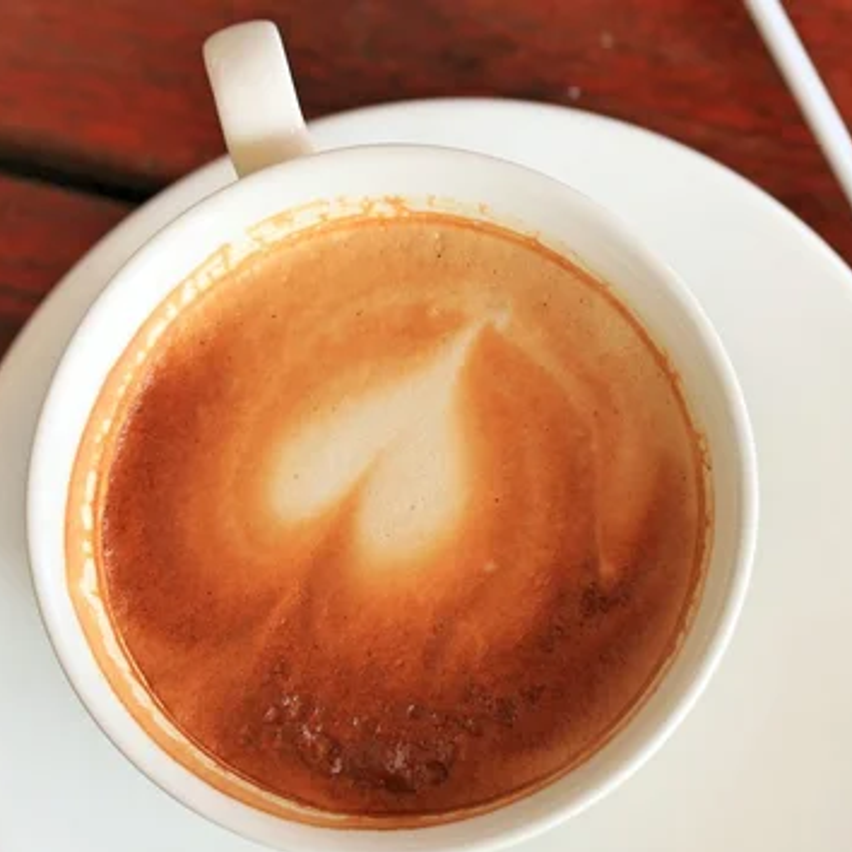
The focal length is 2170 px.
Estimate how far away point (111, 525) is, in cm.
29.6
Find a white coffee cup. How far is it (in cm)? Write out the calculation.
Position in the image: (417, 188)
Edge pixels: (215, 37), (561, 817)
Span in the image = √((561 - 215)² + (817 - 37)²) = 853 px
Physical span ≈ 11.0 cm
Distance from the camera = focal length · physical span / span in the image = 2170 · 11.0 / 853 = 28.0 cm
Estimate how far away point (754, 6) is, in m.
0.32
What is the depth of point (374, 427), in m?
0.29
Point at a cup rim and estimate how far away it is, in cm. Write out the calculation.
Position in the image: (407, 838)
Edge pixels: (68, 672), (747, 412)
Span in the image = √((747 - 68)² + (672 - 412)²) = 727 px
Physical span ≈ 9.1 cm
Distance from the camera = focal length · physical span / span in the image = 2170 · 9.1 / 727 = 27.2 cm
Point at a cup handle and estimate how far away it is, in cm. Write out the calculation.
Position in the image: (256, 97)
Edge pixels: (237, 25), (270, 164)
Span in the image = √((270 - 237)² + (164 - 25)²) = 143 px
Physical span ≈ 1.8 cm
Distance from the camera = focal length · physical span / span in the image = 2170 · 1.8 / 143 = 27.3 cm
